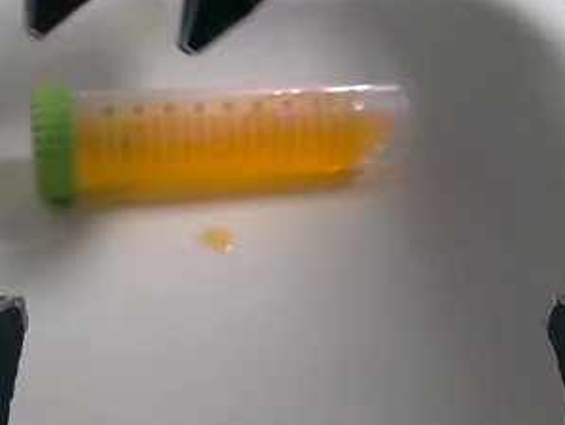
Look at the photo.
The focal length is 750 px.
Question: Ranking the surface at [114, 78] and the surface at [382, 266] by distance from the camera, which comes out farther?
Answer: The surface at [114, 78], it's more distant.

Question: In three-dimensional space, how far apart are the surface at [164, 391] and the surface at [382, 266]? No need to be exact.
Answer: Close to 8 centimetres.

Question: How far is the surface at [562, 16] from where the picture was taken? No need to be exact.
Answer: The surface at [562, 16] sits about 37 centimetres away.

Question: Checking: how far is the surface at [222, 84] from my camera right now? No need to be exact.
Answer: Close to 28 centimetres.

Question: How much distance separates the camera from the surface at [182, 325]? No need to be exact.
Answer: It's roughly 19 centimetres from the lens.

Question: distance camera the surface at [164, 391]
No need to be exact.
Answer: It's about 17 centimetres away.

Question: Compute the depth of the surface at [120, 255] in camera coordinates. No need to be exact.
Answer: It's 21 centimetres away.

